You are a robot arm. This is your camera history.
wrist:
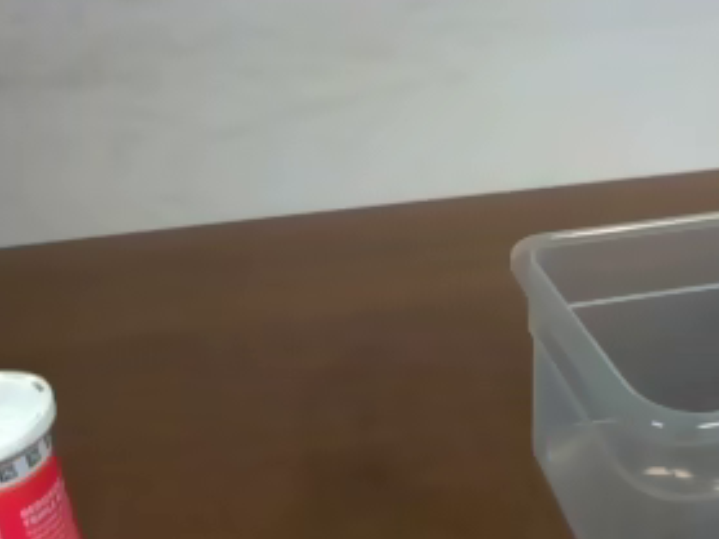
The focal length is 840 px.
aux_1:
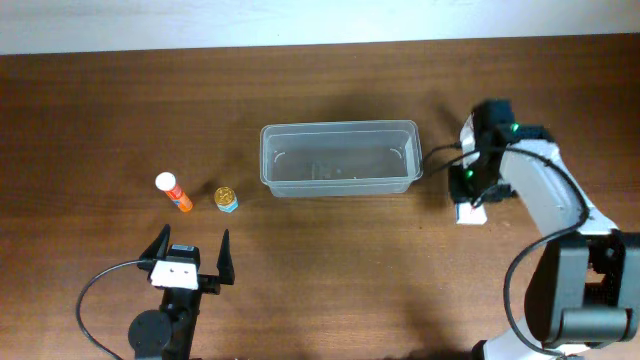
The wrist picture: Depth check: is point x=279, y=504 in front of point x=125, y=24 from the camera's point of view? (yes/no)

yes

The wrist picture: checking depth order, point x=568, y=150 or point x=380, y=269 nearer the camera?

Point x=380, y=269, I think.

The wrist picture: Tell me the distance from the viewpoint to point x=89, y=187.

About 0.602 metres.

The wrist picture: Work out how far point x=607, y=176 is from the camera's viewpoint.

Somewhere near 0.658 metres.

